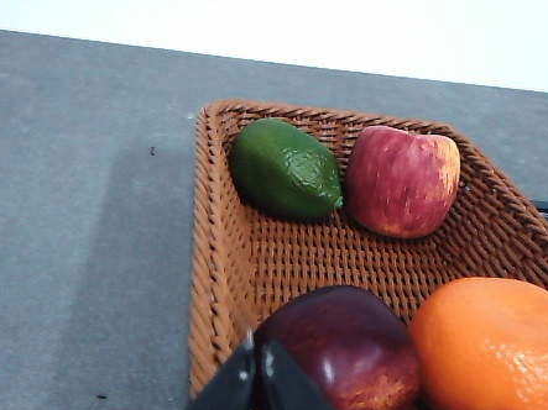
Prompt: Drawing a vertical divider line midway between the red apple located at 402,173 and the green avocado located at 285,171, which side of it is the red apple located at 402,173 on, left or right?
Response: Right.

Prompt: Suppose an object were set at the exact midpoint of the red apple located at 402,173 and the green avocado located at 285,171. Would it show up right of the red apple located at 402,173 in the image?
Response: No.

